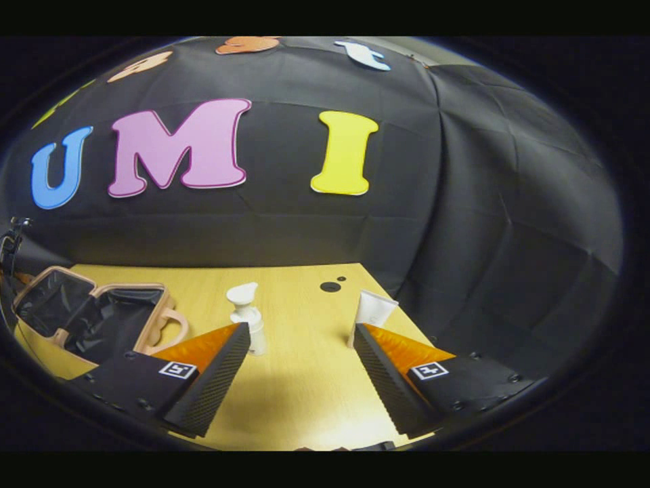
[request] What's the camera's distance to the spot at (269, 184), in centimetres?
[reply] Its depth is about 49.4 cm.
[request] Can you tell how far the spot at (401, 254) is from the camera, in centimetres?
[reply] Roughly 78.1 cm from the viewpoint.
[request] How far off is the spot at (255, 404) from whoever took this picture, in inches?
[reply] Roughly 8.8 in.
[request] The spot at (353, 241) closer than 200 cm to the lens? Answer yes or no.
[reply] Yes.
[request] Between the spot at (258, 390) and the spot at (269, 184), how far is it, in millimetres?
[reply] Approximately 493 mm.
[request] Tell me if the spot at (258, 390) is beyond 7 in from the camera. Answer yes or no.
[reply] Yes.
